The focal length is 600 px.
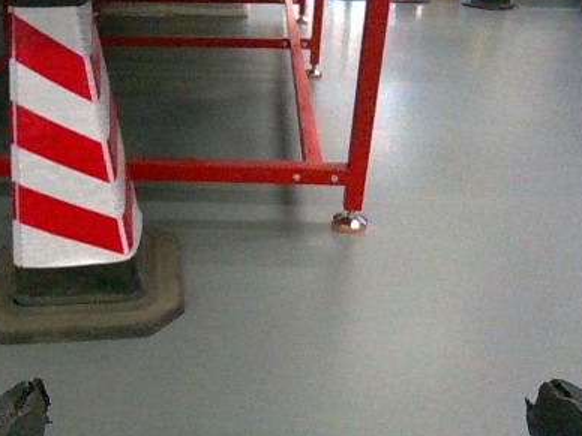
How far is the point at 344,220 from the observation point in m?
1.373

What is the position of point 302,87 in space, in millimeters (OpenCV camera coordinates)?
(30, -399, 1891)

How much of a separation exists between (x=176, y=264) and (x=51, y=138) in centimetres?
34.9

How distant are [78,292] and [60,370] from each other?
0.507ft

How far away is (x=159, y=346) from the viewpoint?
96.5 cm

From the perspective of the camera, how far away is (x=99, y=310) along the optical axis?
994 millimetres

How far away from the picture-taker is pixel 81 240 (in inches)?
38.45

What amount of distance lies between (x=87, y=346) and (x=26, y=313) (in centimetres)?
12.6

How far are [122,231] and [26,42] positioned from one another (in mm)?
325

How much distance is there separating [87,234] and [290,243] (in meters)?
0.471

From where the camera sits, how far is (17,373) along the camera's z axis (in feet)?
2.900

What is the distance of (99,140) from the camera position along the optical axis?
3.067 ft

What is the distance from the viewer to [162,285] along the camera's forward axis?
1.076 metres

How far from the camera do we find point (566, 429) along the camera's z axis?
90 millimetres

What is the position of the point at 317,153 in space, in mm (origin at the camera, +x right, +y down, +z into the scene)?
(57, -147, 1407)

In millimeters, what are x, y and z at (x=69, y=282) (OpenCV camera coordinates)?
(-382, 111, 999)

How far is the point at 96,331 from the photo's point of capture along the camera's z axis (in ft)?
3.169
